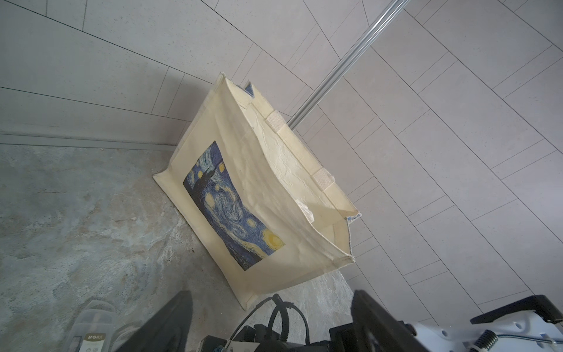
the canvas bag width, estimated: 0.301 meters
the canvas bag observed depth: 0.310 meters
